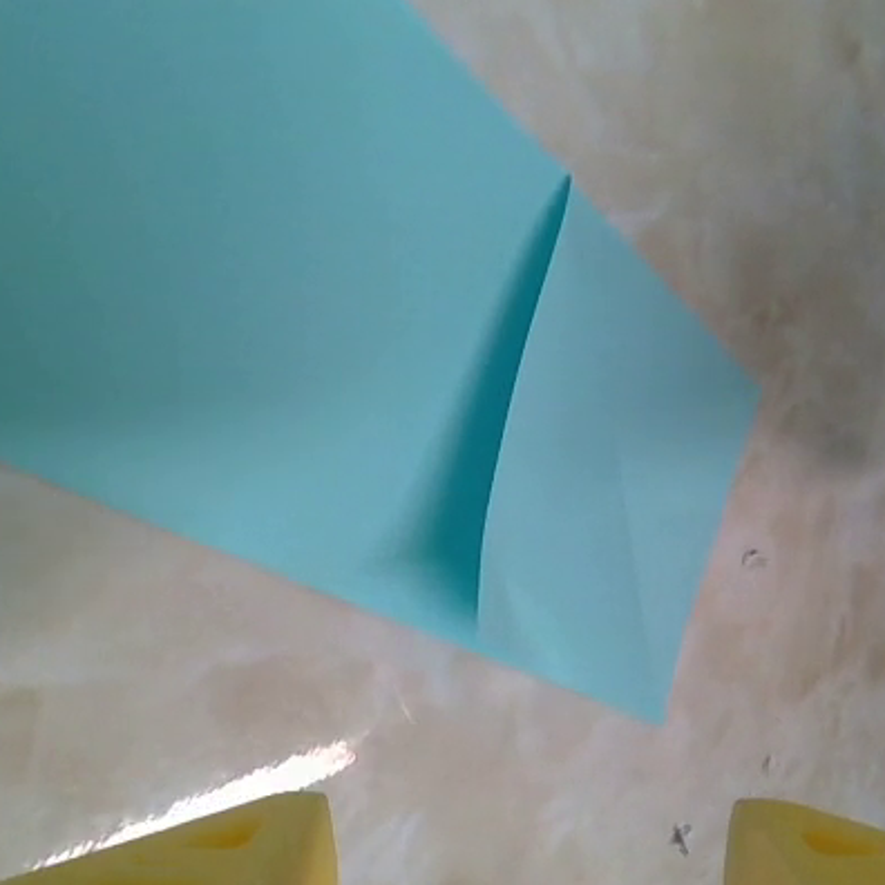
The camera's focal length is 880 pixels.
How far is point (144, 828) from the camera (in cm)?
13.1
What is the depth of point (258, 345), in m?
0.135
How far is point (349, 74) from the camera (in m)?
0.140
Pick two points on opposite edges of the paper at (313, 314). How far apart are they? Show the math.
Physical size ≈ 9.4 cm
Endpoints: (220, 547), (427, 31)
Apparent size = √((427 − 220)² + (547 − 31)²) = 556 px
